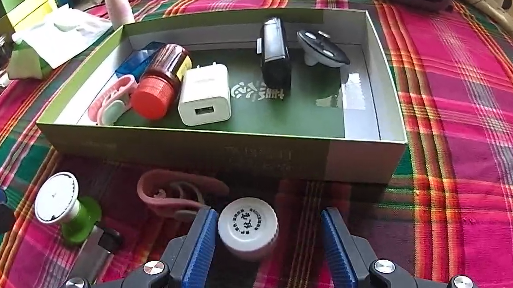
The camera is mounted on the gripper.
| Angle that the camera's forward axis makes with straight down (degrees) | 40° |
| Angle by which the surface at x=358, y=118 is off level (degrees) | 2° |
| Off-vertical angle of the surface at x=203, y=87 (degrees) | 87° |
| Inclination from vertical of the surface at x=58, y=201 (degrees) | 89° |
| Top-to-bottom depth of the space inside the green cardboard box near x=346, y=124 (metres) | 0.03 metres |
